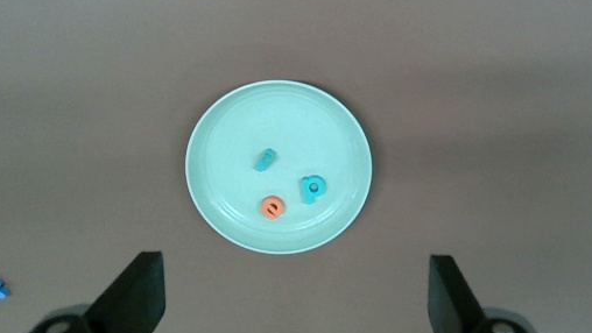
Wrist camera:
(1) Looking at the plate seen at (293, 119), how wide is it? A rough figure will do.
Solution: My estimate is 20cm.
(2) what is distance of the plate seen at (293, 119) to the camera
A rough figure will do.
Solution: Around 49cm.
